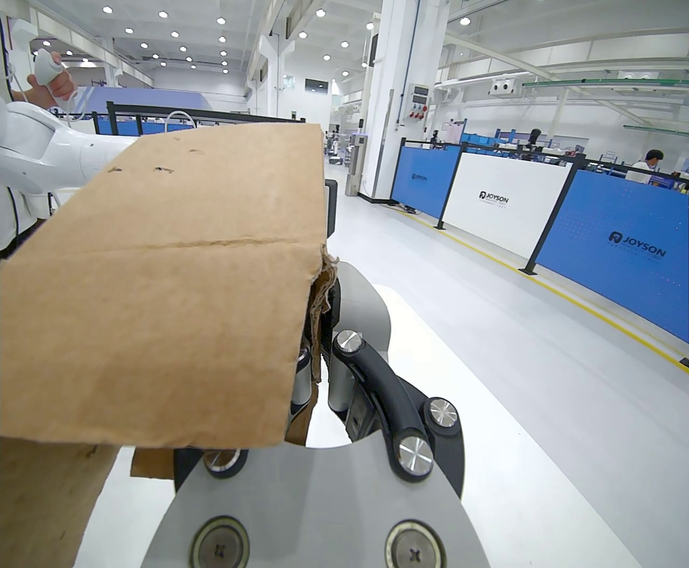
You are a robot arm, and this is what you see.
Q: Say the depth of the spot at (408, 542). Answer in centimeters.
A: 4.8 cm from the camera.
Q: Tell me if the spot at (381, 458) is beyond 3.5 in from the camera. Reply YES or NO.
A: NO
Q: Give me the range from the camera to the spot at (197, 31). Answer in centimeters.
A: The camera is 474.3 cm from the spot at (197, 31).
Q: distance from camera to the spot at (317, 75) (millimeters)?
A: Looks like 4959 mm.
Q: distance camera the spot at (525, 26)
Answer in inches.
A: I'd say 154.5 in.
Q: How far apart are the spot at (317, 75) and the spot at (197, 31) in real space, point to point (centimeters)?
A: That's roughly 243.7 cm.
